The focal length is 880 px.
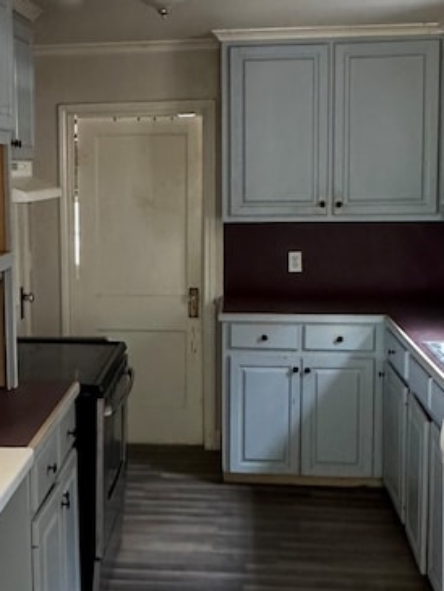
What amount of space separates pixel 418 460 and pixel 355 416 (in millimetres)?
856

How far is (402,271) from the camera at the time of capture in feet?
16.3

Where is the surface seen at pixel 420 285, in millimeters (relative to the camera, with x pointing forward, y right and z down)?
(4954, 1072, -59)

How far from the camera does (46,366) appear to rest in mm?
3421

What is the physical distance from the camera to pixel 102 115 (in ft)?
16.1

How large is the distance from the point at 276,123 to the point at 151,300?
1.27m

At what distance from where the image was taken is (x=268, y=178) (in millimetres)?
4581

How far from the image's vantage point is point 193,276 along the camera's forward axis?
5.07 metres

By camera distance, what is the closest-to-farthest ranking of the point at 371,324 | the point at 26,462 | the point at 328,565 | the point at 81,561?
the point at 26,462 < the point at 81,561 < the point at 328,565 < the point at 371,324

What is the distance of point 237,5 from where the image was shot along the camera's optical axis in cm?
376

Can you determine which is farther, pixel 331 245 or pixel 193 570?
pixel 331 245

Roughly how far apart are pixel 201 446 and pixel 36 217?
1.63 metres

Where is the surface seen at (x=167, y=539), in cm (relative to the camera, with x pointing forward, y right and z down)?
(391, -25, 108)

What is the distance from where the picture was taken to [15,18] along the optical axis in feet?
11.2

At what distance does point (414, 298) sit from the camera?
4889mm

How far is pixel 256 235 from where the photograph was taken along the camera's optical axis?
4.98 m

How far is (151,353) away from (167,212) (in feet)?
2.72

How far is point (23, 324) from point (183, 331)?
93 cm

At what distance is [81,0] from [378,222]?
2131 mm

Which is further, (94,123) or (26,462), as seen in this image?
(94,123)

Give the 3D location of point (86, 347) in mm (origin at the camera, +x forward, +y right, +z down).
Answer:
(3774, -590, 224)

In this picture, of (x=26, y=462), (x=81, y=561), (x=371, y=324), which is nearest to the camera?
(x=26, y=462)

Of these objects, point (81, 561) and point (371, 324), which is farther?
point (371, 324)
